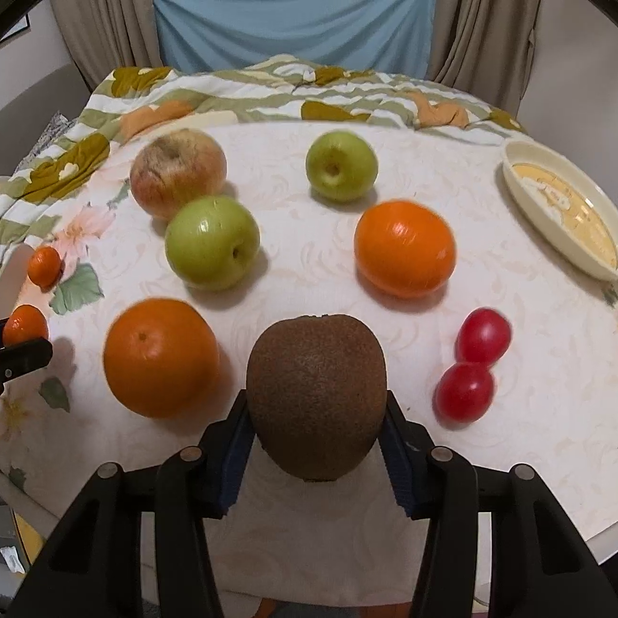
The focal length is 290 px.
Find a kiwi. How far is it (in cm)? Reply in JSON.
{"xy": [317, 374], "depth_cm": 8.7}
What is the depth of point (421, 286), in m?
0.142
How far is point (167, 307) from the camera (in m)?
0.117
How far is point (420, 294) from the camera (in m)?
0.148
